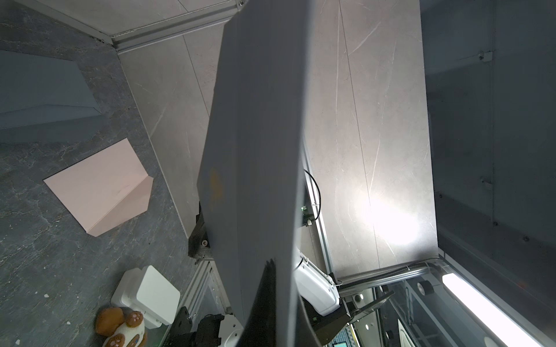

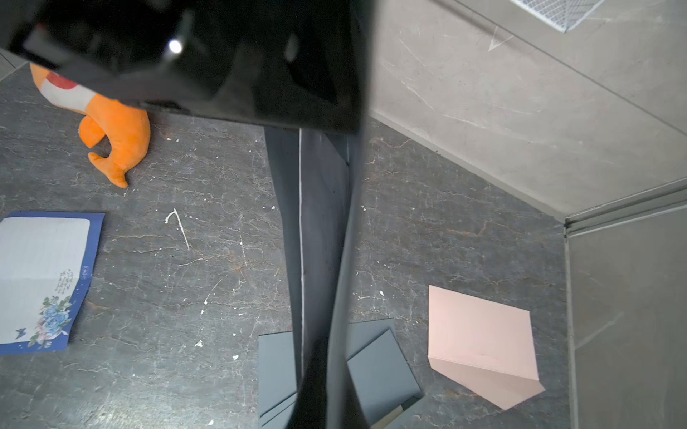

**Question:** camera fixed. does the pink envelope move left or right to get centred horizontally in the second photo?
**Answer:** left

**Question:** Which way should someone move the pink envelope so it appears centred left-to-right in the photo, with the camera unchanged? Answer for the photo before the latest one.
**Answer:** right

